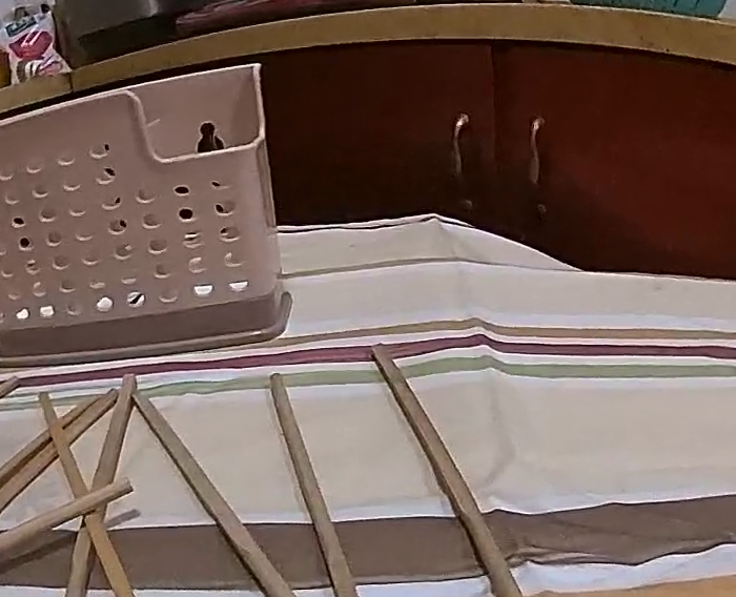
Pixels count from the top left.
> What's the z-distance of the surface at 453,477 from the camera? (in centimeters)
22.4
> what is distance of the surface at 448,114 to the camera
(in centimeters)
67.9
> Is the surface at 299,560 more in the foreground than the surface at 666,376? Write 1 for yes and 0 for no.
1
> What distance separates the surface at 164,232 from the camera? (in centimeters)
32.1
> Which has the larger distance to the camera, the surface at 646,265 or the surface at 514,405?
surface at 646,265
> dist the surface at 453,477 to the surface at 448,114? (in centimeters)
53.0
